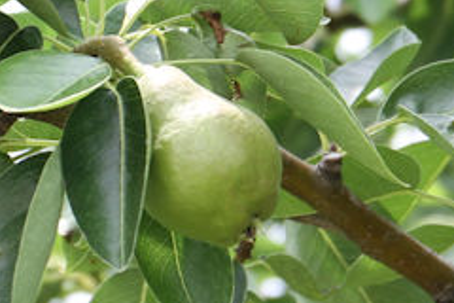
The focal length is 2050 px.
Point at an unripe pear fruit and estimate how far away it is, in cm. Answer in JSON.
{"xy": [207, 160], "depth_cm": 54.9}
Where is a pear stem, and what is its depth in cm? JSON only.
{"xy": [112, 53], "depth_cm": 59.1}
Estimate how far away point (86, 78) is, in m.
0.552
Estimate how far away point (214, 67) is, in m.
0.618
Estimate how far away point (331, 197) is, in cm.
61.6
